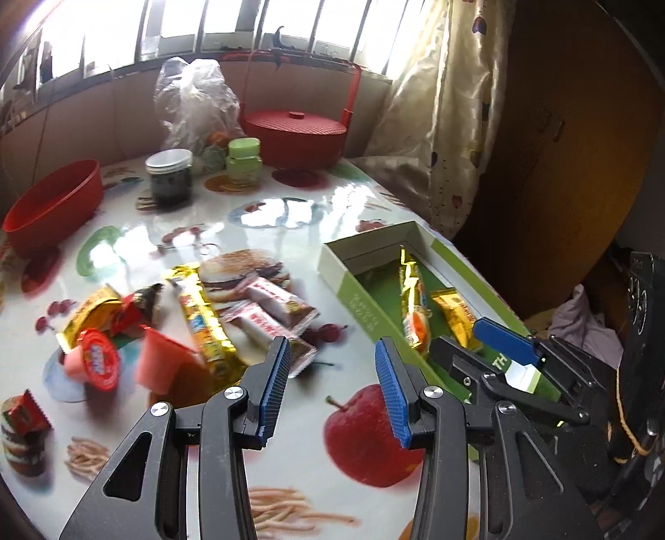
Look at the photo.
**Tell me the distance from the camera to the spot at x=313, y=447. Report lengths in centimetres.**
About 15.2 centimetres.

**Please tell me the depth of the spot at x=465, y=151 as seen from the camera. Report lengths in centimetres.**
About 59.0 centimetres.

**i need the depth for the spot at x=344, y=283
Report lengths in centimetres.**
About 22.9 centimetres.

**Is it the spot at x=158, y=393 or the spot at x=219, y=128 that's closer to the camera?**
The spot at x=158, y=393.

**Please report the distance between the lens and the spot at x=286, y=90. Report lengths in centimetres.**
About 49.4 centimetres.

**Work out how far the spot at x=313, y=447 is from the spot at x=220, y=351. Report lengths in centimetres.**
About 9.4 centimetres.

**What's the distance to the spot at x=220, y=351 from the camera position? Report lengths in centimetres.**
About 16.1 centimetres.

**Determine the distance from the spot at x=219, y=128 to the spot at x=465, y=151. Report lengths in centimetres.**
About 63.2 centimetres.

